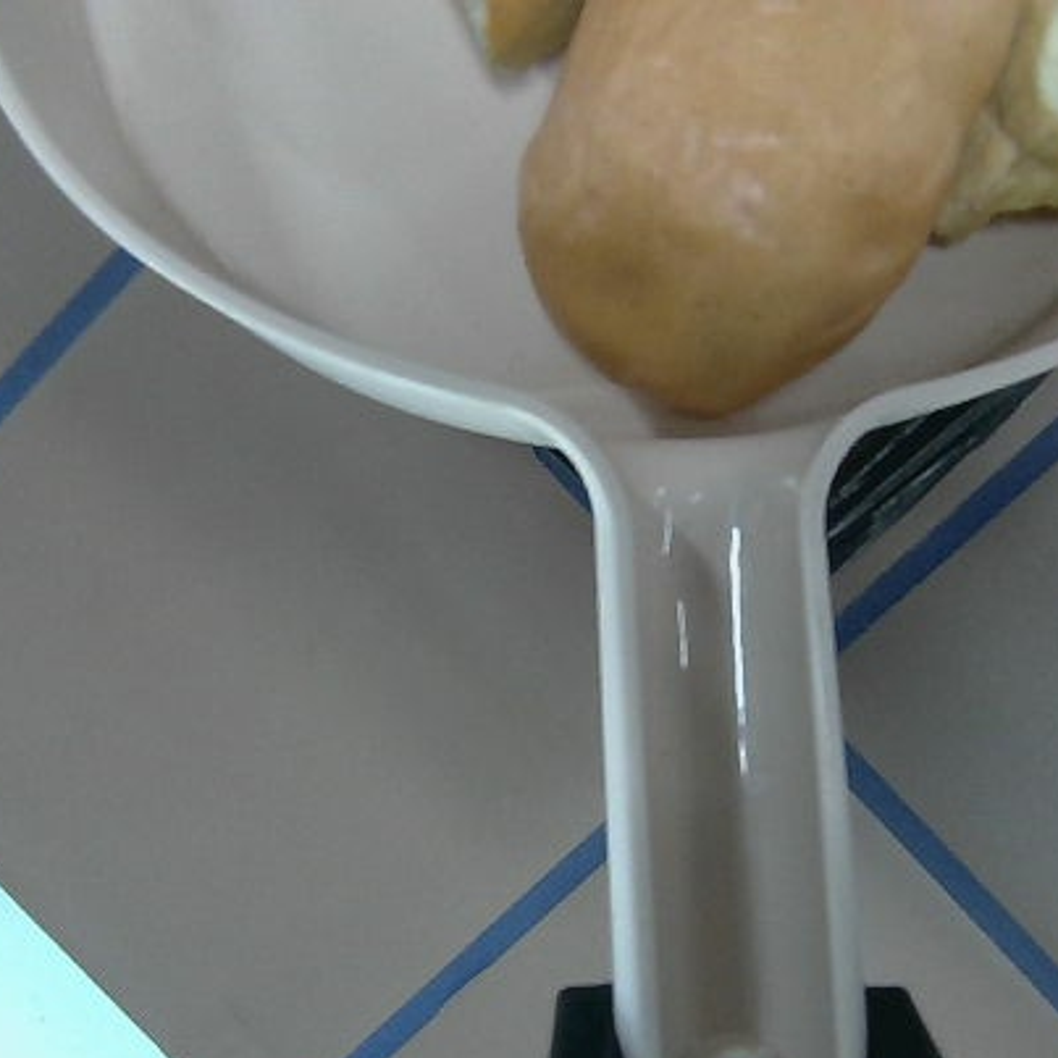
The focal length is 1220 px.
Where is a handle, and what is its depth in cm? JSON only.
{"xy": [741, 996], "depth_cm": 14.4}
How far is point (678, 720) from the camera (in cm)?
15.2
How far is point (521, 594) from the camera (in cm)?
37.6
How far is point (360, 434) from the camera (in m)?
0.37
